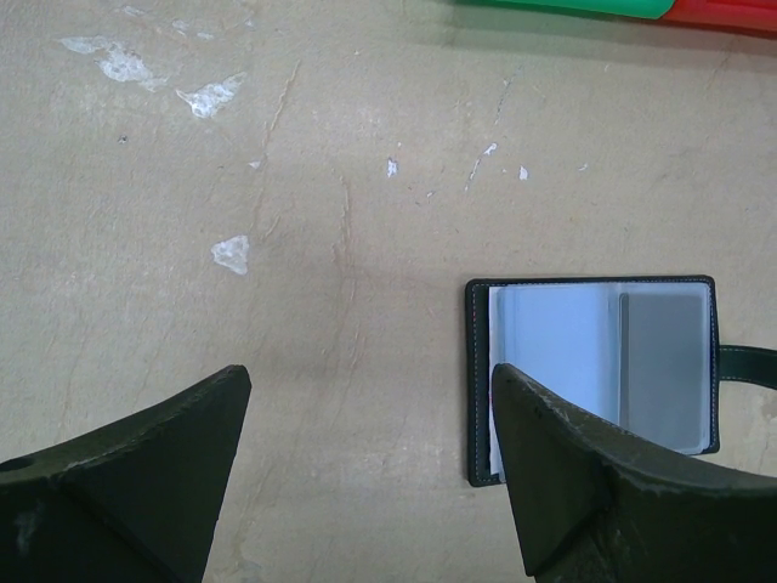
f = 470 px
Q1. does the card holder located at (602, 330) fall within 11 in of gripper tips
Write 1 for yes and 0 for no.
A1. 1

